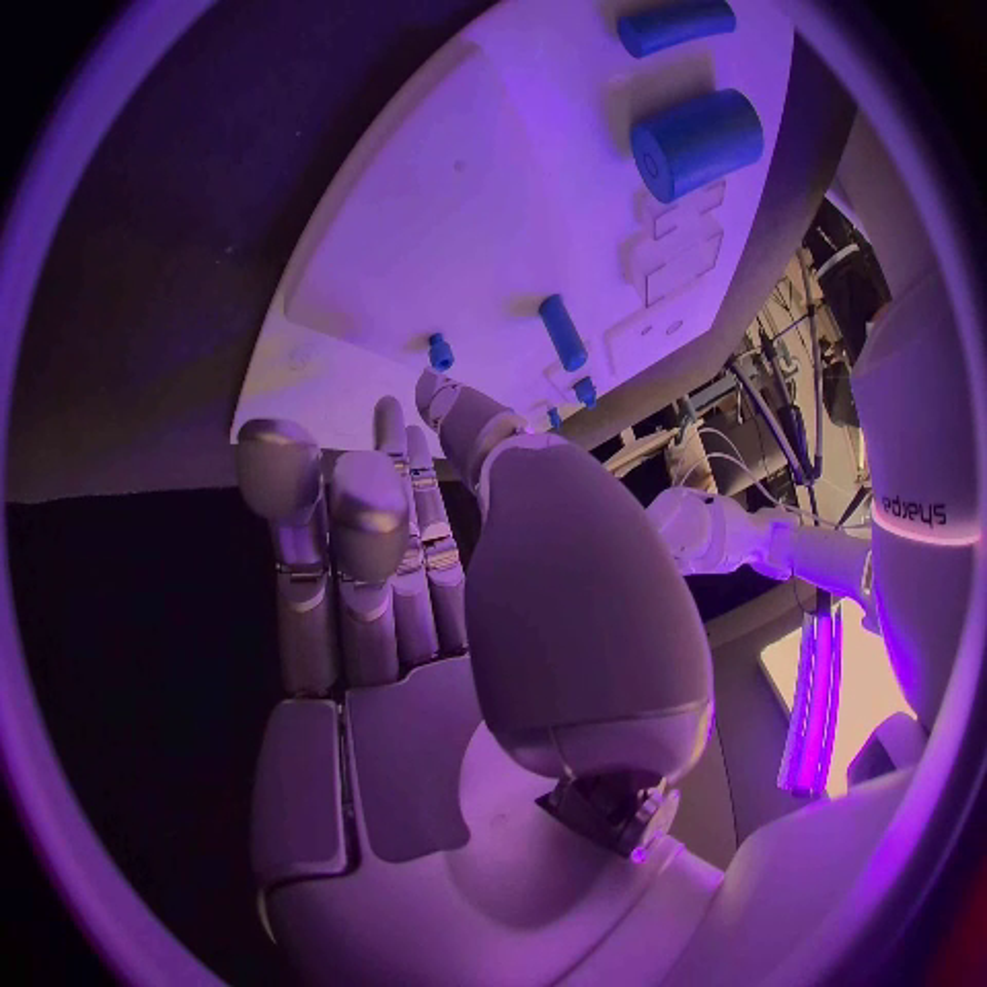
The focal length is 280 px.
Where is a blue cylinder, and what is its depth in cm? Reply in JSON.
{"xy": [570, 350], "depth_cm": 14.4}
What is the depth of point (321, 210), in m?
0.07
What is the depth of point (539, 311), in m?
0.16
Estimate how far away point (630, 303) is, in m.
0.19
